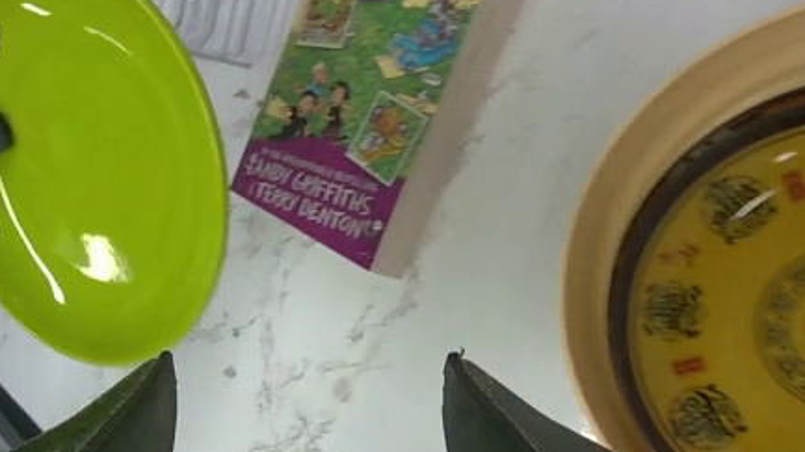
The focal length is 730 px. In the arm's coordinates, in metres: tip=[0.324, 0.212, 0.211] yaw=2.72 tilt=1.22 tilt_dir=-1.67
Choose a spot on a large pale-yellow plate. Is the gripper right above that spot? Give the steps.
Large pale-yellow plate: pixel (740, 304)
Spot straight below the gripper: (612, 403)
Error right in the image ~ 0.046 m
Error up in the image ~ 0.033 m
Image right, in the arm's axes = (cos(yaw), sin(yaw)) = (cos(2.72), sin(2.72)) = (-0.912, 0.409)
Image up, in the arm's axes = (-sin(yaw), cos(yaw)) = (-0.409, -0.912)
Move = error right * image right + error up * image up = 0.046 * (-0.912, 0.409) + 0.033 * (-0.409, -0.912) = (-0.055, -0.011) m
Goal = tip + move = (0.324, 0.212) + (-0.055, -0.011) = (0.269, 0.201) m
Length of the move = sqrt((-0.055)**2 + (-0.011)**2) = 0.056 m
Lined up (within 0.02 m)? 0.056 >= 0.02, so no
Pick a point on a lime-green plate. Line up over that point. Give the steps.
Lime-green plate: pixel (92, 226)
Spot straight below the gripper: (612, 403)
Error right in the image ~ -0.145 m
Error up in the image ~ 0.070 m
Image right, in the arm's axes = (cos(yaw), sin(yaw)) = (cos(2.72), sin(2.72)) = (-0.912, 0.409)
Image up, in the arm's axes = (-sin(yaw), cos(yaw)) = (-0.409, -0.912)
Move = error right * image right + error up * image up = -0.145 * (-0.912, 0.409) + 0.070 * (-0.409, -0.912) = (0.104, -0.123) m
Goal = tip + move = (0.324, 0.212) + (0.104, -0.123) = (0.428, 0.089) m
Length of the move = sqrt(0.104**2 + (-0.123)**2) = 0.161 m
Lined up before the move (within 0.02 m)? 0.161 >= 0.02, so no
